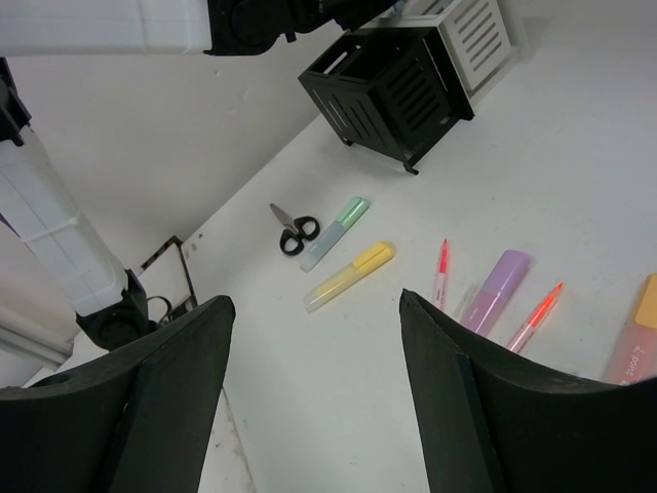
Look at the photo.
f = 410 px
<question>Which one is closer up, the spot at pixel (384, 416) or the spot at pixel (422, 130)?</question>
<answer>the spot at pixel (384, 416)</answer>
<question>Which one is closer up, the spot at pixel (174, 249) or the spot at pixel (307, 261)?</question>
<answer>the spot at pixel (307, 261)</answer>
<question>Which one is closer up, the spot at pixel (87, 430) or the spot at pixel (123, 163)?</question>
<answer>the spot at pixel (87, 430)</answer>
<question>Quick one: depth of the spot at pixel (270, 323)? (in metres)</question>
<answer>about 0.50 meters</answer>
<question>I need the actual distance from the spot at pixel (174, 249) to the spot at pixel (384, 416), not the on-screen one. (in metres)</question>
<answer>about 0.57 meters</answer>
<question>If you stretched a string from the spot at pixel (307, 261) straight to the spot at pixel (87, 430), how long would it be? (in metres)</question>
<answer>about 0.46 meters</answer>
